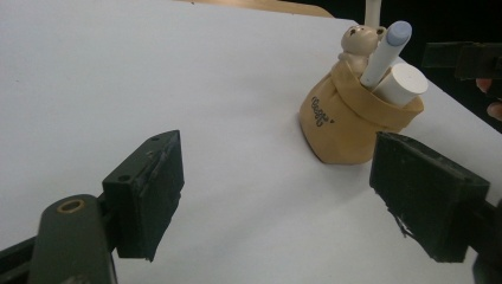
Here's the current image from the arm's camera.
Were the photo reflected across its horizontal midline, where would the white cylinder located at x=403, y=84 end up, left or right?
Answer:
Right
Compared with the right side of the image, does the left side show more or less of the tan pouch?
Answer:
Less
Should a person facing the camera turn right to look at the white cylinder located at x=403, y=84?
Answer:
No
